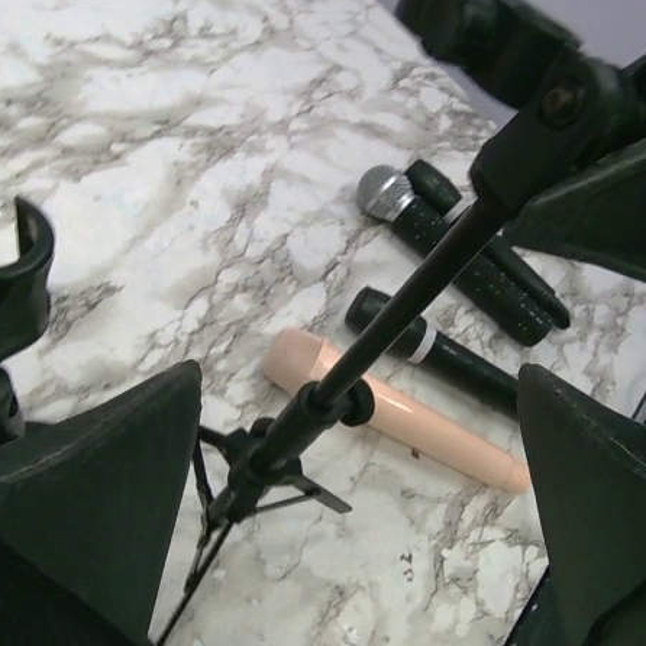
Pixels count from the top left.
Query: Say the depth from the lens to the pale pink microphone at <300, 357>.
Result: It's about 399 mm away.
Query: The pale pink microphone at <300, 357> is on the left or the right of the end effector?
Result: Should be left.
